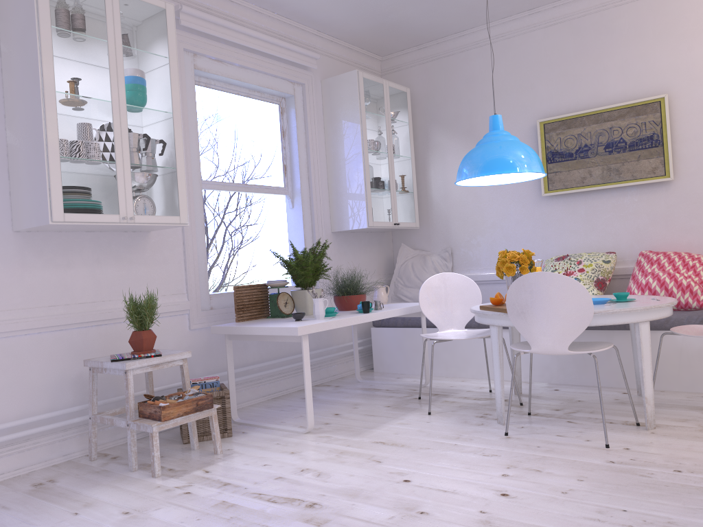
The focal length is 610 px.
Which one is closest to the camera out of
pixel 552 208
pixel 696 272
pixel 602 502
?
pixel 602 502

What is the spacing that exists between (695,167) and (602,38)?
1236 mm

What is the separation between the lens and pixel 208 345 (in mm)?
4124

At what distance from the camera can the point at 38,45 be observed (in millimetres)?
2935

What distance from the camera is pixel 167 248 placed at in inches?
154

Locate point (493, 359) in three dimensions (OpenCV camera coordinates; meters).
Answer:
(0.79, 0.53, 3.39)

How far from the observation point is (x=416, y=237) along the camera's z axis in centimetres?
583

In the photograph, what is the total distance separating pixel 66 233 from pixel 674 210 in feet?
13.5

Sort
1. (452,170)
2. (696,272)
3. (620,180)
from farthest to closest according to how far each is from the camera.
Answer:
(452,170)
(620,180)
(696,272)

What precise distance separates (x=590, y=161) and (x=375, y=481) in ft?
10.7

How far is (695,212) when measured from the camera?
14.4 ft

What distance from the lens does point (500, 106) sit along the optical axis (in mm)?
5268

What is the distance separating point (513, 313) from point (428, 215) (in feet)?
8.86

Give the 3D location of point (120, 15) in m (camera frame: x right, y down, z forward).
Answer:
(-1.25, -1.34, 3.29)

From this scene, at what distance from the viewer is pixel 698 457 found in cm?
265

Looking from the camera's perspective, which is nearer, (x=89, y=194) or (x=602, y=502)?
(x=602, y=502)

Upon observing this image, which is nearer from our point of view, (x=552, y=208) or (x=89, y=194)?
(x=89, y=194)

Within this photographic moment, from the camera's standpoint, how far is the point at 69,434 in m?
3.33

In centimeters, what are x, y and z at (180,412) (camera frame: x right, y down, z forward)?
(-84, 73, 298)

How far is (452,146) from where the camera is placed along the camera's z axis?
5562 millimetres

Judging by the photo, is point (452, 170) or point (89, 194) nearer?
point (89, 194)

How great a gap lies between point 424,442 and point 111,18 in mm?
2780

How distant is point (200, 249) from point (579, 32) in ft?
11.2
